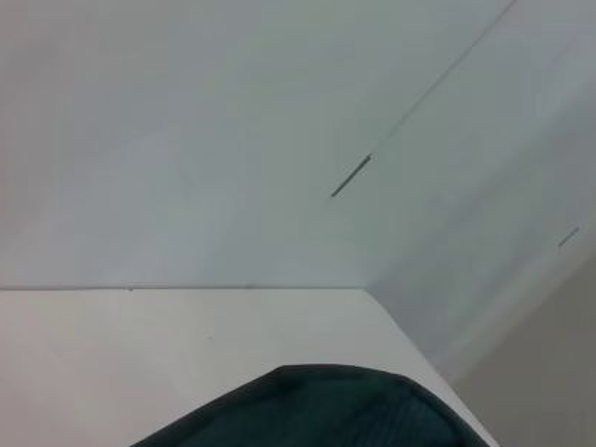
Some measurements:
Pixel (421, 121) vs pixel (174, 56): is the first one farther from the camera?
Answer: yes
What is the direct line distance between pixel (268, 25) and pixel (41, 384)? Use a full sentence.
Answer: A string stretched from pixel (268, 25) to pixel (41, 384) would measure 22.0 cm.
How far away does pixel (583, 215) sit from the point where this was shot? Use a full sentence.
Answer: Pixel (583, 215) appears at a camera distance of 128.6 cm.
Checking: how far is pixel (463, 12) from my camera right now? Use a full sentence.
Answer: The z-distance from the camera to pixel (463, 12) is 57.7 cm.
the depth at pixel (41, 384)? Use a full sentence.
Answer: The camera sees pixel (41, 384) at a depth of 47.3 cm.
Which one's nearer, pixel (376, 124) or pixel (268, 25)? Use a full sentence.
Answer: Between pixel (376, 124) and pixel (268, 25), the one that comes first in depth is pixel (268, 25).
